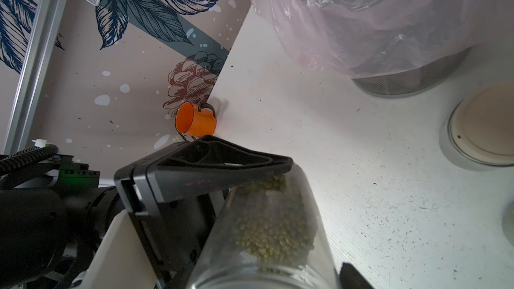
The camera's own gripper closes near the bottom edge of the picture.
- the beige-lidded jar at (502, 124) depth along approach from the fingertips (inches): 5
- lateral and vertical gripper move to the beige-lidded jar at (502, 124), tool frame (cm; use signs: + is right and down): [24, -3]
